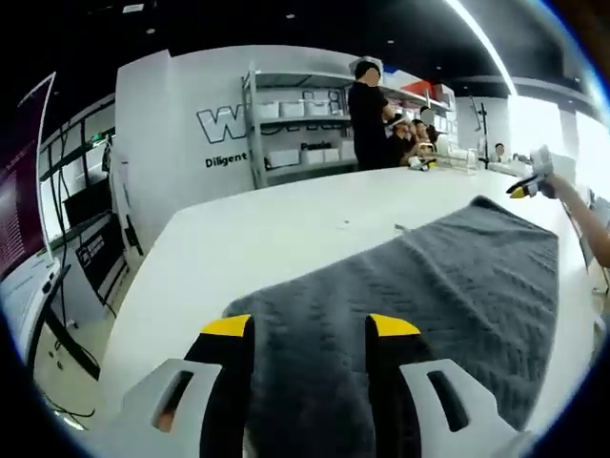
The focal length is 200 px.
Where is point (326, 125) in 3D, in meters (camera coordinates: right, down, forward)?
(0.263, -1.518, 2.691)

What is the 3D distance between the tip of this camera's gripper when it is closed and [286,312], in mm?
99

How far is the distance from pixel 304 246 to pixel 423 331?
9.89 inches

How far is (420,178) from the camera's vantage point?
2.835 ft

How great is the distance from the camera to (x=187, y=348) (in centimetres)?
16.9

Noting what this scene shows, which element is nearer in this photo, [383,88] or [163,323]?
[163,323]

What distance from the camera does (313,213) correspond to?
53.0 centimetres

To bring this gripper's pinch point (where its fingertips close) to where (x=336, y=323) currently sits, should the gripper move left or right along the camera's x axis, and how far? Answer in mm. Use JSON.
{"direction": "right", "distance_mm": 31}

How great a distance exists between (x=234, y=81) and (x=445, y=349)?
9.449ft

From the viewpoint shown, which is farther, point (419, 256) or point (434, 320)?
point (419, 256)

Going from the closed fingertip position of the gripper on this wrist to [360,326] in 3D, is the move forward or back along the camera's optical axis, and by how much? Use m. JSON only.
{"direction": "forward", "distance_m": 0.058}

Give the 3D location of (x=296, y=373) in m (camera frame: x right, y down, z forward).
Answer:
(-0.010, 0.121, 0.140)

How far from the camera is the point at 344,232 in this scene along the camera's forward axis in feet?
1.33

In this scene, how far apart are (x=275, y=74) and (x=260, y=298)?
7.428ft

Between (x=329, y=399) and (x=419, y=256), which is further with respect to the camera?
(x=419, y=256)

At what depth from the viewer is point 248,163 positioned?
2.38m

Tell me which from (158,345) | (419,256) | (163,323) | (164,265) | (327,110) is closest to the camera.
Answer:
(158,345)

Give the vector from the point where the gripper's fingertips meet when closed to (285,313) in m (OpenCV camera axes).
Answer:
(-0.023, 0.043, 0.086)

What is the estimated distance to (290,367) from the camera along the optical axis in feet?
0.48

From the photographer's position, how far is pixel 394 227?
402 mm

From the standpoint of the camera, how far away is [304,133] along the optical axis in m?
2.59

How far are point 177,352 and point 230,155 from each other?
8.144ft

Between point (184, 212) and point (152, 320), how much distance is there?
620mm

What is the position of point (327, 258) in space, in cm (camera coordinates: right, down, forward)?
(3.0, 4.6, 32.5)

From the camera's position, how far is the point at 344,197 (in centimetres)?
63.2

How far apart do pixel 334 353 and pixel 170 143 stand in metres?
2.56

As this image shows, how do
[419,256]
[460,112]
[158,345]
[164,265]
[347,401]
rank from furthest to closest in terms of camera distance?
[460,112]
[164,265]
[419,256]
[158,345]
[347,401]
